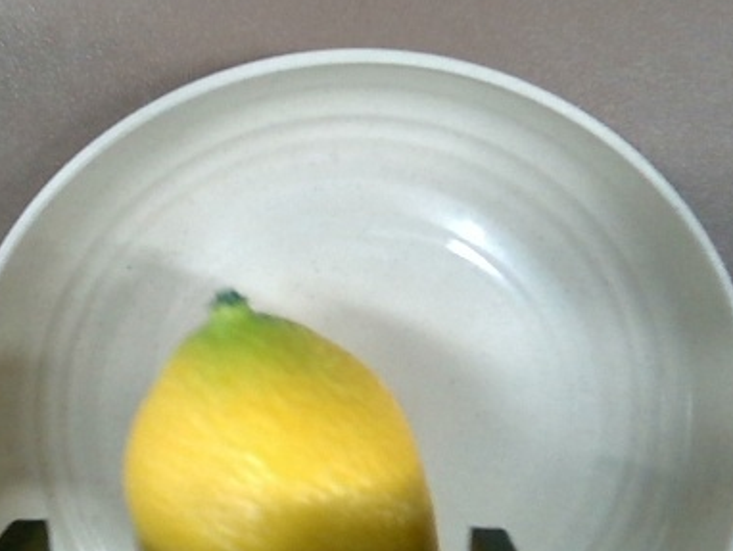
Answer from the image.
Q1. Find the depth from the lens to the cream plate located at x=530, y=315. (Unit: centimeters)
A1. about 19.4cm

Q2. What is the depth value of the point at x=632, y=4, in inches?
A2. about 7.4in

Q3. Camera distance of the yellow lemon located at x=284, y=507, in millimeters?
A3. about 144mm

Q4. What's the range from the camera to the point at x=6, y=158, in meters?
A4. about 0.184m

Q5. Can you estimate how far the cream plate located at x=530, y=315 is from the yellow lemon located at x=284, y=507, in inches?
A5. about 3.3in

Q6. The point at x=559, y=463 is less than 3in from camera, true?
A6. no

